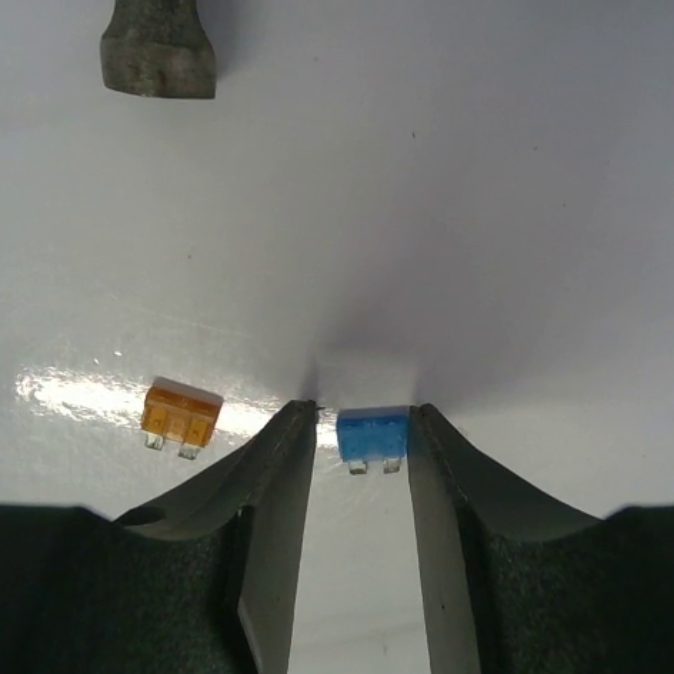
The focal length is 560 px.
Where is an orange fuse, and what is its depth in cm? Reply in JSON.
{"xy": [182, 413], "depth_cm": 14.8}
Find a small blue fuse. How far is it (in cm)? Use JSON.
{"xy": [371, 434], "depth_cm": 15.4}
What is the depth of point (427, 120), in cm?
11.9
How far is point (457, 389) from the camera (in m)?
0.150
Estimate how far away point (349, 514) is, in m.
0.170
